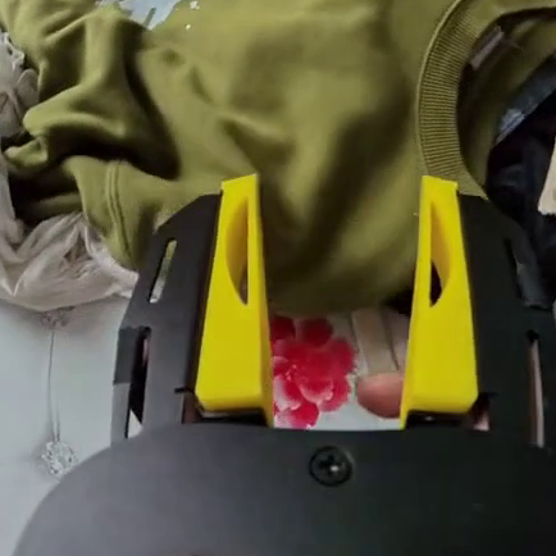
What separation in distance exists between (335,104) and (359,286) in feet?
0.49

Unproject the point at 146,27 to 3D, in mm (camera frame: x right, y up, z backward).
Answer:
(-143, 244, -294)

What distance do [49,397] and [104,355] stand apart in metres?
0.09

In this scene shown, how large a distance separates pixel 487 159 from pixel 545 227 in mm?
83

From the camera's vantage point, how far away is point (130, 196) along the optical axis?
26.1 centimetres

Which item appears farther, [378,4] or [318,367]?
[318,367]

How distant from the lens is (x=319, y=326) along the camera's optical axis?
0.33m

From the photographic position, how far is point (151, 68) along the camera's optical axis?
27.9 centimetres

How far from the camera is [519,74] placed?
247mm

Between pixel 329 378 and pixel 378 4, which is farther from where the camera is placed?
pixel 329 378

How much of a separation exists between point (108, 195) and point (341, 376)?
24.8 cm

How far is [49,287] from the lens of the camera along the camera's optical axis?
30.4cm

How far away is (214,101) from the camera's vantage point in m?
0.27

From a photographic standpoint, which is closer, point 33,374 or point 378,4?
point 378,4

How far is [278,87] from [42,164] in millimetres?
219

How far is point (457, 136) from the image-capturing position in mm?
270

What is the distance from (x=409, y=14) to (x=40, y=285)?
0.40m

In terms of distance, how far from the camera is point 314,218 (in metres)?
0.27

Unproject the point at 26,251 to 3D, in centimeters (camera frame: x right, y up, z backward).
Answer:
(-22.9, 1.1, -28.7)

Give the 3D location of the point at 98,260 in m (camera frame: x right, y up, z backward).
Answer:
(-0.162, 0.009, -0.308)

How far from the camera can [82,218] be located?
11.80 inches
